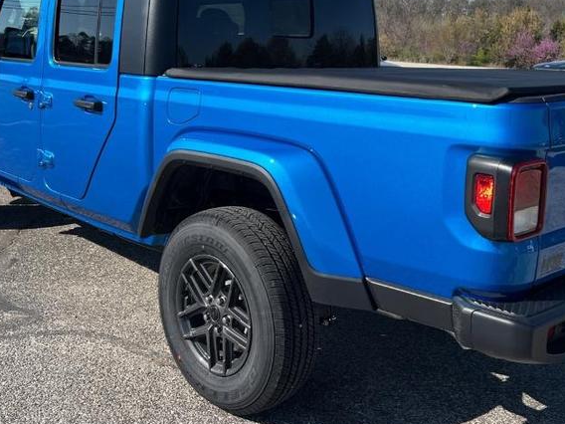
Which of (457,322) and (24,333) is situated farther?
(24,333)

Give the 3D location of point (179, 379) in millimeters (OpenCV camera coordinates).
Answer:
(-468, 759, 3203)

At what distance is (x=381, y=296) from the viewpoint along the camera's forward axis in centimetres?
244

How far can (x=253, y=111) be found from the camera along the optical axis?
2685 mm

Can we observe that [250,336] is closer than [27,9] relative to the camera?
Yes

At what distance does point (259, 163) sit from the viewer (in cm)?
260

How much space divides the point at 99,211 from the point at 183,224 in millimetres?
815

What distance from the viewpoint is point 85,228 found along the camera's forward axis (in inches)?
216

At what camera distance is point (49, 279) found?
4423 millimetres

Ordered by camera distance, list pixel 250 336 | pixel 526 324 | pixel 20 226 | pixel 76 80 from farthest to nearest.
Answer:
pixel 20 226
pixel 76 80
pixel 250 336
pixel 526 324

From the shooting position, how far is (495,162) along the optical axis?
2015 mm

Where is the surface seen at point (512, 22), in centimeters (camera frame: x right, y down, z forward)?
(1208, -993, 3532)

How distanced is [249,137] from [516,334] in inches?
48.7

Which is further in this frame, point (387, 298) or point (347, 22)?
point (347, 22)

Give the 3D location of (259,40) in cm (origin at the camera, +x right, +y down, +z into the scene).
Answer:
(-13, -94, 372)

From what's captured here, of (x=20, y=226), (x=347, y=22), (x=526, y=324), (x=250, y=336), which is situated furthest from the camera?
(x=20, y=226)

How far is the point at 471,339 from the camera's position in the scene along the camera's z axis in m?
2.20

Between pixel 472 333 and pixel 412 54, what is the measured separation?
41.6m

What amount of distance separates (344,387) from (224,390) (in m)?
0.60

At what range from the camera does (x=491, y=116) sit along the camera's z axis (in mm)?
2023

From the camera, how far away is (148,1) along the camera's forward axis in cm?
320

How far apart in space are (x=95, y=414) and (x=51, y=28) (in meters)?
2.19

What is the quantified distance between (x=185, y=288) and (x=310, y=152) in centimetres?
95
